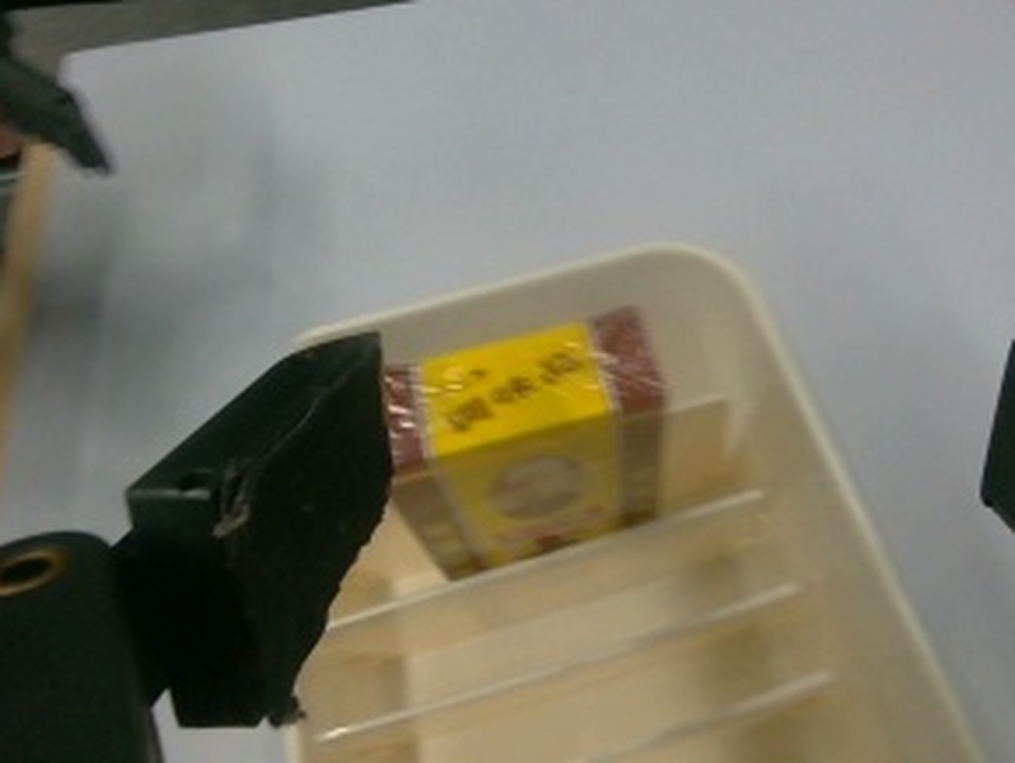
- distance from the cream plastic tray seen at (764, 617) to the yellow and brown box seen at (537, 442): 111 mm
